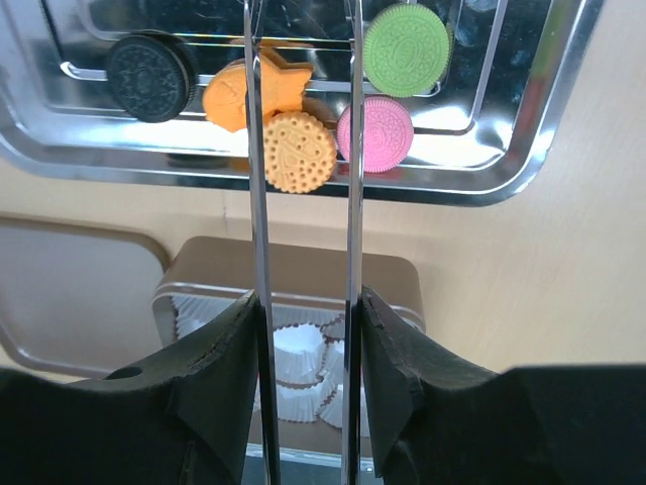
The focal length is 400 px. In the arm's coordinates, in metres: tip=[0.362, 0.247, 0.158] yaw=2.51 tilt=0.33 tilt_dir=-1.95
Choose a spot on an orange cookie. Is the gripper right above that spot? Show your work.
Orange cookie: at (300, 152)
Spot straight below the gripper: (332, 176)
Error right in the picture ~ -0.017 m
Error up in the picture ~ 0.020 m
Picture right, in the arm's axes = (cos(yaw), sin(yaw)) = (cos(2.51), sin(2.51)) = (-0.807, 0.590)
Picture up, in the arm's axes = (-sin(yaw), cos(yaw)) = (-0.590, -0.807)
Move = error right * picture right + error up * picture up = -0.017 * (-0.807, 0.590) + 0.020 * (-0.590, -0.807) = (0.002, -0.026) m
Target = tip + move = (0.362, 0.247) + (0.002, -0.026) = (0.364, 0.221) m
Distance to move = sqrt(0.002**2 + (-0.026)**2) = 0.026 m
Lined up (within 0.02 m)? 0.026 >= 0.02, so no
